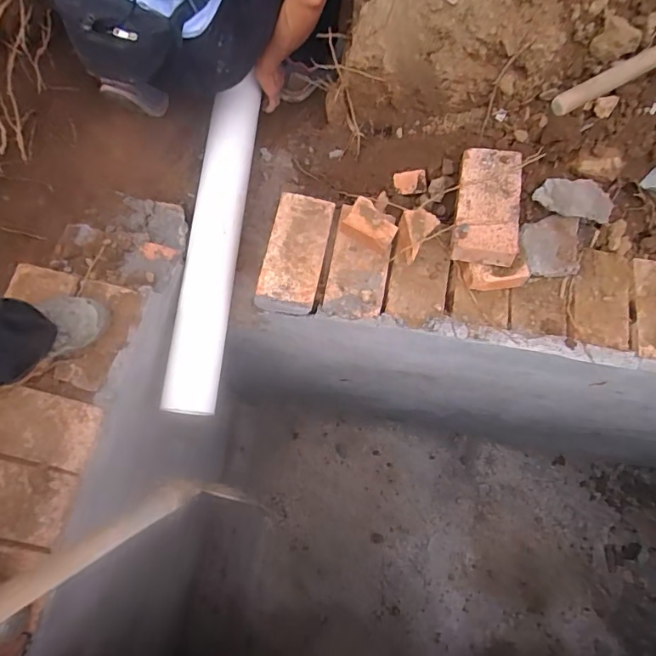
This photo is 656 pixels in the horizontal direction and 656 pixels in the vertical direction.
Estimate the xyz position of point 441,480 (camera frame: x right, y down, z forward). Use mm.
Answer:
(513, 690, 2143)

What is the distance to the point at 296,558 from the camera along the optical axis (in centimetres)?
203.9

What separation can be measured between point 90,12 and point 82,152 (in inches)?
16.19

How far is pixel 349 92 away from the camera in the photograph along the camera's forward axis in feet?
3.295

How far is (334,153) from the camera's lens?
1.164 m

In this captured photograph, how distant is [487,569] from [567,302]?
1.618 meters

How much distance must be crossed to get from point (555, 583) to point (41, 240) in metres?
2.325

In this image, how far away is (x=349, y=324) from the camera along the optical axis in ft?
3.016

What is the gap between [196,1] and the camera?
792 millimetres

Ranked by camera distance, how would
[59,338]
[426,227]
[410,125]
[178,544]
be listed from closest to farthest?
1. [59,338]
2. [426,227]
3. [410,125]
4. [178,544]

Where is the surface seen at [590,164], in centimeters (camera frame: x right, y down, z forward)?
(50.2, -31.3, 90.7)

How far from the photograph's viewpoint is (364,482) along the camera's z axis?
2161mm

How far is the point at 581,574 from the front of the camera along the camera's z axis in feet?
6.785

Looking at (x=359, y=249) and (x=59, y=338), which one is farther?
(x=359, y=249)

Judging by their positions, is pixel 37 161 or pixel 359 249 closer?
pixel 359 249

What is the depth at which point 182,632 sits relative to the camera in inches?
74.45

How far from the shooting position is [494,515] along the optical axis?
6.985 ft

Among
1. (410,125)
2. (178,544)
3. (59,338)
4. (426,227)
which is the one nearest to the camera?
(59,338)

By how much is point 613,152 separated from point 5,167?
1.277 m

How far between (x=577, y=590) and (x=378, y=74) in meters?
2.212

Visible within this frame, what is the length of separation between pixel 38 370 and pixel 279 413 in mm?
1462

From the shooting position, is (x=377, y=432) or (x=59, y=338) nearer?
(x=59, y=338)

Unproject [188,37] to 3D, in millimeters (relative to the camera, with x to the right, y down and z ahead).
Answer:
(-248, -514, 839)
